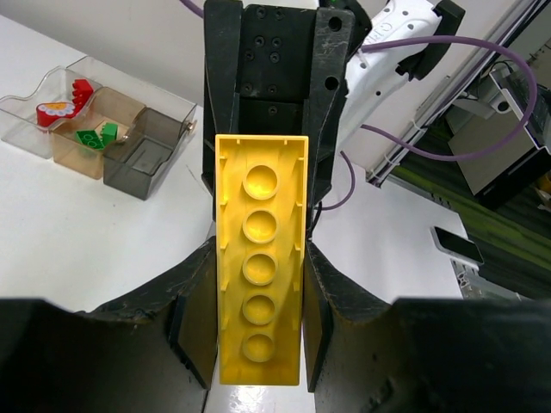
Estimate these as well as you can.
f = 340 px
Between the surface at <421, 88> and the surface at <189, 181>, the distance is 54.0 cm.
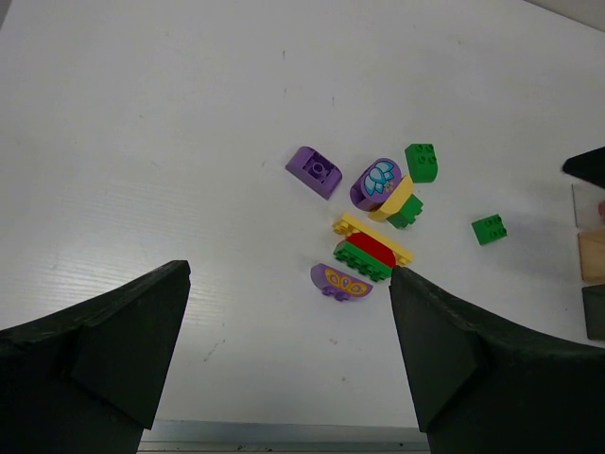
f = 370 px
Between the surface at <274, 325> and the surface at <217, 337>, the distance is 5.8 cm.
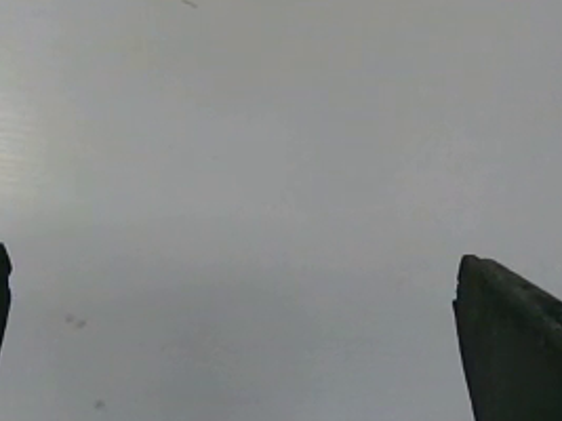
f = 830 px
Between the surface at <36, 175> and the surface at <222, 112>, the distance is 9.3 cm.
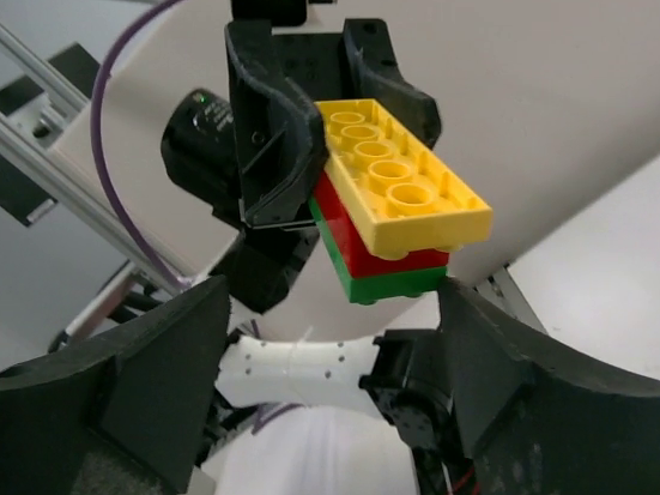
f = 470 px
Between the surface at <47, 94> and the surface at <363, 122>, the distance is 91.3 cm.
